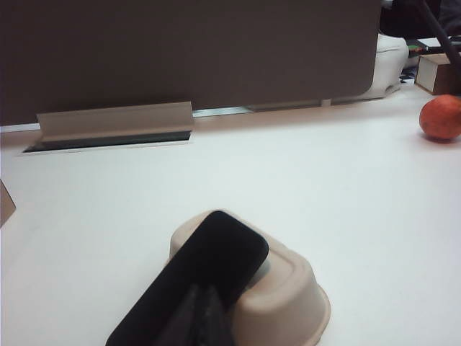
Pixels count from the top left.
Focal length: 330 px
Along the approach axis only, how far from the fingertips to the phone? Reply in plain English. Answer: About 14.0 cm, forward only.
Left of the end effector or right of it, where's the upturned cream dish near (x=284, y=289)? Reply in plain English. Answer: Looks like right.
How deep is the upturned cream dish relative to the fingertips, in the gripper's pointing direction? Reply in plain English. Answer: Approximately 12.5 cm.
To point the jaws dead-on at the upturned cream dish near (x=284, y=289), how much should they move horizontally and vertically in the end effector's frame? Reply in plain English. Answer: Go 4.9 cm right and 14.9 cm down.
